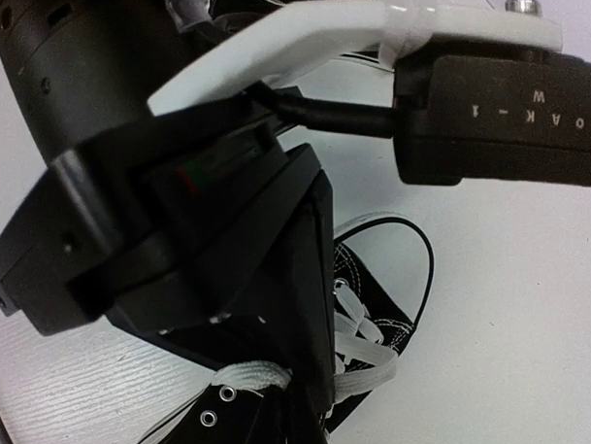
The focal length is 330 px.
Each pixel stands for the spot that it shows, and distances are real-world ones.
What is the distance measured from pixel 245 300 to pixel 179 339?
36 mm

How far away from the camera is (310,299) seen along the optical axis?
78 millimetres

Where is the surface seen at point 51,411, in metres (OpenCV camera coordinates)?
(-0.155, 0.121, 0.150)

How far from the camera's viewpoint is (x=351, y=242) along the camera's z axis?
0.23 m

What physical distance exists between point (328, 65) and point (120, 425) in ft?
1.02

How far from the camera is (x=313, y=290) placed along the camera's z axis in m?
0.08

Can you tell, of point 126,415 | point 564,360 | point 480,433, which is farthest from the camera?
point 564,360

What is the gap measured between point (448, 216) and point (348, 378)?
19.2 centimetres

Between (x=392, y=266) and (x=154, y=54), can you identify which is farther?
(x=392, y=266)

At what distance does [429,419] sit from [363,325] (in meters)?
0.12

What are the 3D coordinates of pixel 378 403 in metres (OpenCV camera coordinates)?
(0.059, 0.126, 0.206)

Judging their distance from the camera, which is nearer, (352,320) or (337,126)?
(337,126)

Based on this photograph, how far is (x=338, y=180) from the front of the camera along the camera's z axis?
0.24 m

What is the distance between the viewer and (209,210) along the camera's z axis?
4.6cm

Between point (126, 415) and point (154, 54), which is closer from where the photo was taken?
point (154, 54)

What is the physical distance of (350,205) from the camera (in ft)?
0.78

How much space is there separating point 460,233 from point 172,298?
0.27 meters

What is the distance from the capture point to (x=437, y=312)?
9.22 inches

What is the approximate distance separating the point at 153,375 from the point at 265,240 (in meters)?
0.17

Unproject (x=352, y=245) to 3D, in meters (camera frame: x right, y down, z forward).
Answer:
(0.040, 0.016, 0.230)

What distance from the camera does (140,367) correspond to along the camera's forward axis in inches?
6.88

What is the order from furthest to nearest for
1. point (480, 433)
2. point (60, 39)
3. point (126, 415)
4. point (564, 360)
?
point (564, 360), point (480, 433), point (126, 415), point (60, 39)

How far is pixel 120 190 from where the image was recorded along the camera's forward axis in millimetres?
36
